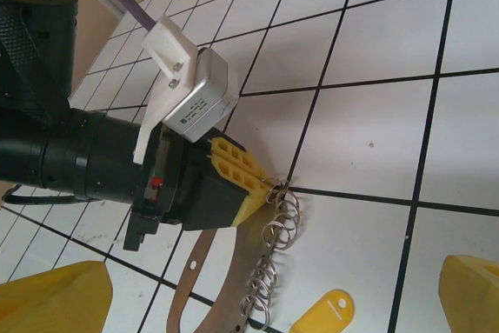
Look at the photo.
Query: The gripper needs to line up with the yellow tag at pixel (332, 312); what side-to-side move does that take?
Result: Right: 3.8 centimeters
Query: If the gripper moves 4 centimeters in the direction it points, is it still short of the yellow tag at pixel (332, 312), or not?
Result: Yes
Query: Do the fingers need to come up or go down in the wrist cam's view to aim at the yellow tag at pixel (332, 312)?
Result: Down
